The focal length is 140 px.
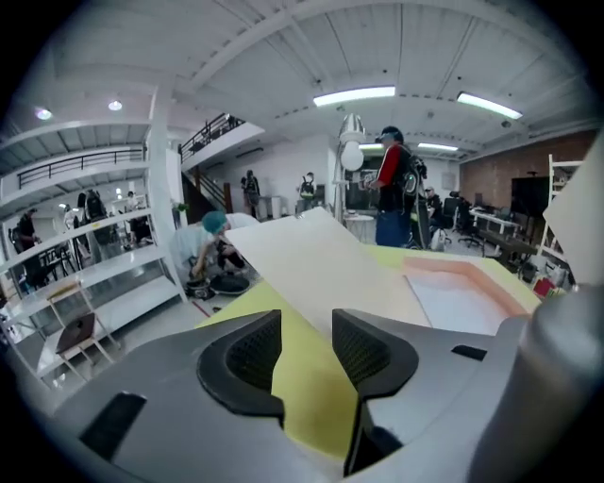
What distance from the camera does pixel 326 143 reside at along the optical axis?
146.40 inches

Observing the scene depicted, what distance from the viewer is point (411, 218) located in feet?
3.80

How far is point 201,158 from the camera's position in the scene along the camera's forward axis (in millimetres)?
4242

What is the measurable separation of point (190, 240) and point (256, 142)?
414.9 cm

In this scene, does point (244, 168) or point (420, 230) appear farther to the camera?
point (244, 168)

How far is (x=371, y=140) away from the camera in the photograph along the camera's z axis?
12.961 feet

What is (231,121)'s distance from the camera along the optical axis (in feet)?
11.56

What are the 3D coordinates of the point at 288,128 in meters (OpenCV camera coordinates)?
(-0.496, -3.071, 3.296)

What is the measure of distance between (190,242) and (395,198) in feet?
7.66

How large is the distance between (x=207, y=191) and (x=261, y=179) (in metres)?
2.35

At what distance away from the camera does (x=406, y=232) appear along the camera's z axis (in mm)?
1233

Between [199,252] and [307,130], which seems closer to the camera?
[199,252]

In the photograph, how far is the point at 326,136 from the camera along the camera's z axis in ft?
11.99

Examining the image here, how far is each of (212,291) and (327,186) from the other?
385.4 cm

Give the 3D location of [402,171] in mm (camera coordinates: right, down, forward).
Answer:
(861, -631, 1071)

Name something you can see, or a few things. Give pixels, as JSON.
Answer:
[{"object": "cover", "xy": [321, 268]}]

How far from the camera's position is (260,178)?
15.540 feet

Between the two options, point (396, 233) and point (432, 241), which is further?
point (432, 241)
